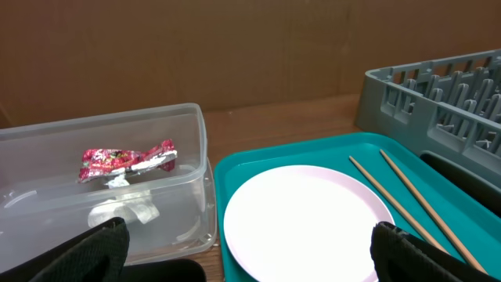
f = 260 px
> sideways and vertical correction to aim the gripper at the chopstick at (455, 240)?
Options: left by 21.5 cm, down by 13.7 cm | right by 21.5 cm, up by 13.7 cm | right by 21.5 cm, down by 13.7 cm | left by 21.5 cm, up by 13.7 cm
right by 21.5 cm, down by 13.7 cm
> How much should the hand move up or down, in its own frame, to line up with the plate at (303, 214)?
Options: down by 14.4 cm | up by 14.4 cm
down by 14.4 cm
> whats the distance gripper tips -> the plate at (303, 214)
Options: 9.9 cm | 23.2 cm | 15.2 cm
23.2 cm
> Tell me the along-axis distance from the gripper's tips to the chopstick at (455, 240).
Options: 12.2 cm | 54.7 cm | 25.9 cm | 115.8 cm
12.2 cm
